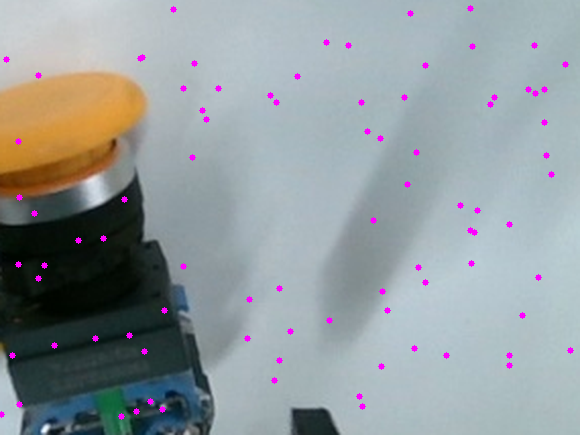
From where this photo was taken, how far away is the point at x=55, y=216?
0.206 m or so.
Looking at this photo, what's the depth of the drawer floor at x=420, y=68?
Depth: 0.253 m.
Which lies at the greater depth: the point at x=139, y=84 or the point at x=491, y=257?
The point at x=491, y=257, it's more distant.
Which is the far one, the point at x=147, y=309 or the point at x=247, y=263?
That would be the point at x=247, y=263.
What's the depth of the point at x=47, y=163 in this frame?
The camera is 0.199 m from the point at x=47, y=163.
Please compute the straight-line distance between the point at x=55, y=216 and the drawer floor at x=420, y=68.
About 0.122 m apart.
